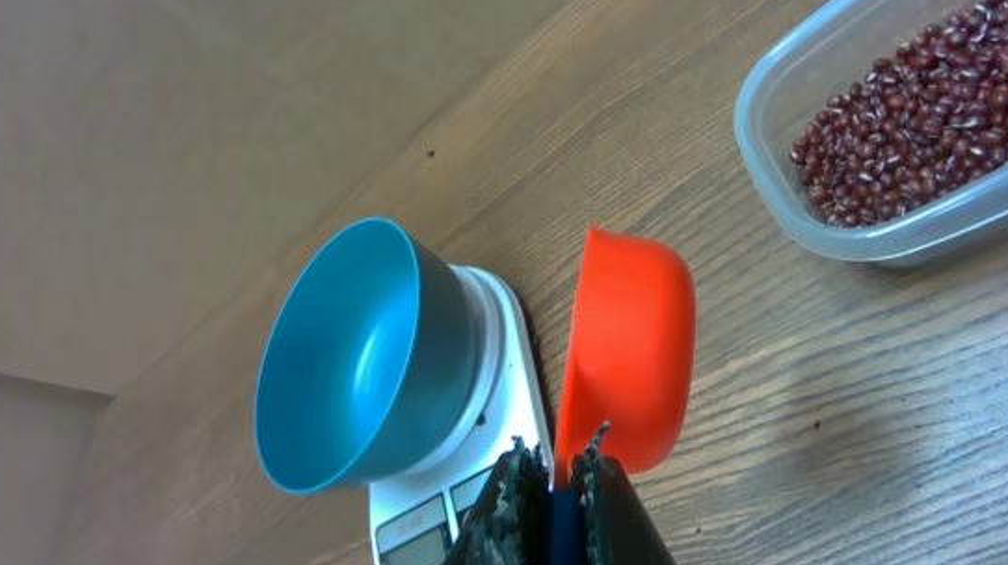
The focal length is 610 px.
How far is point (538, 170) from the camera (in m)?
0.469
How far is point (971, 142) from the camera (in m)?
0.230
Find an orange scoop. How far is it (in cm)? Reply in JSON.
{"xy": [631, 344], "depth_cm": 12.2}
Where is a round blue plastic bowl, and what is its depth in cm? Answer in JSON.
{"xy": [371, 348], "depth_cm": 43.8}
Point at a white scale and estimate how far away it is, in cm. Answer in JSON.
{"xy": [421, 500], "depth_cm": 38.3}
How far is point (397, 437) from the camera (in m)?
0.318
